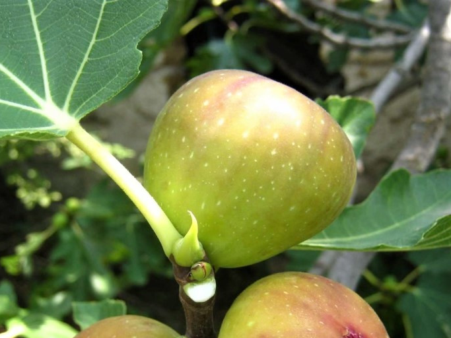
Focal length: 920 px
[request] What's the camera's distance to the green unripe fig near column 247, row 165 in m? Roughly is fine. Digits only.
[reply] 0.22
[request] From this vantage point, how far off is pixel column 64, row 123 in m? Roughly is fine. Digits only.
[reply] 0.24
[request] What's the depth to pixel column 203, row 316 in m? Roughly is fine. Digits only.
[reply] 0.23
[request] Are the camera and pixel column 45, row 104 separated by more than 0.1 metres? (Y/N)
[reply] Y.
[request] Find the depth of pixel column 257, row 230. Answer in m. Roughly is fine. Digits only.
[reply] 0.22
